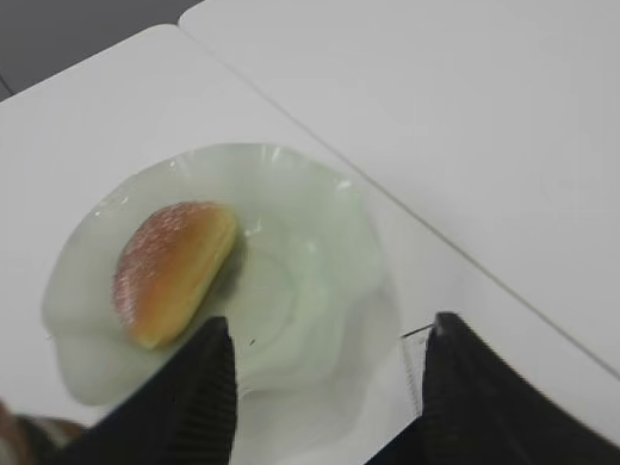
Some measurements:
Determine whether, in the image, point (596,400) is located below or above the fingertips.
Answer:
below
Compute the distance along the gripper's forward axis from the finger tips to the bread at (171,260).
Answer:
roughly 22.8 cm
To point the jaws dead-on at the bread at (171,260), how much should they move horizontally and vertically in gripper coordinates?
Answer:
left 9.5 cm and down 11.1 cm
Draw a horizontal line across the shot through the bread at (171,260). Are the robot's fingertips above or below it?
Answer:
below
